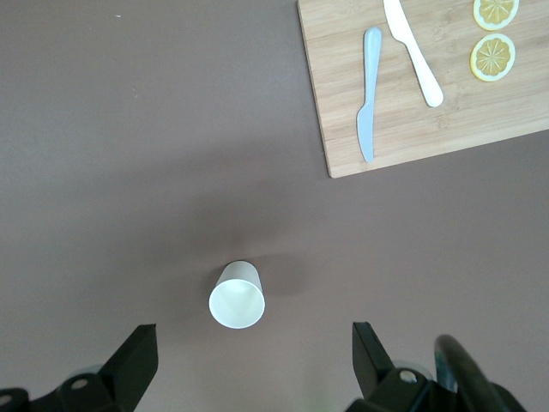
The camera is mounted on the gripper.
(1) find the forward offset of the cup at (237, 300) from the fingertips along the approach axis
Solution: Still 0.321 metres.
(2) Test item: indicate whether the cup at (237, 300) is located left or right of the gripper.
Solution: From what I can see, left.
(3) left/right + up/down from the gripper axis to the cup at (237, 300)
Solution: Shift 0.045 metres to the left and 0.118 metres down.
